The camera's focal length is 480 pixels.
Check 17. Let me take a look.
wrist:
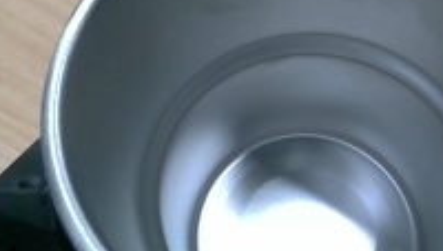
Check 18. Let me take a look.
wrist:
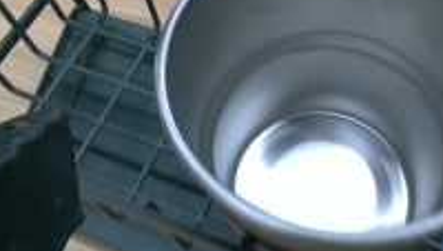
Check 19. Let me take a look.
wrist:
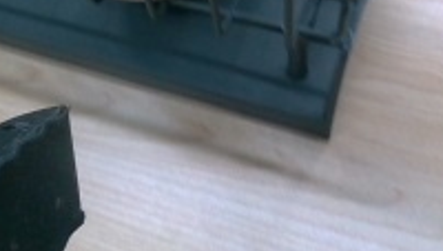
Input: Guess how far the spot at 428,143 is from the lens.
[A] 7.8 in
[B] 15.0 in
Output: A
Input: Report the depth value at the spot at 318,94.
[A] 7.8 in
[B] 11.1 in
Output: A
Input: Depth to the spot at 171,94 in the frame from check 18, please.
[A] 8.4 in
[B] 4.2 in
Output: B
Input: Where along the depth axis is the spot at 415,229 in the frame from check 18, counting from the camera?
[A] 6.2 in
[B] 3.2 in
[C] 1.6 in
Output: B
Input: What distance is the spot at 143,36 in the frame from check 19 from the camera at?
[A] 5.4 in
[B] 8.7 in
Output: B
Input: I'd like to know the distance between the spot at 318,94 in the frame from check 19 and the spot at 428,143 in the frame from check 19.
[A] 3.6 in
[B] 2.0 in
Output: B
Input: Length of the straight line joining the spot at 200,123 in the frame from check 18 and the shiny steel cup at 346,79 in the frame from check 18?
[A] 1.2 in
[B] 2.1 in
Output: B
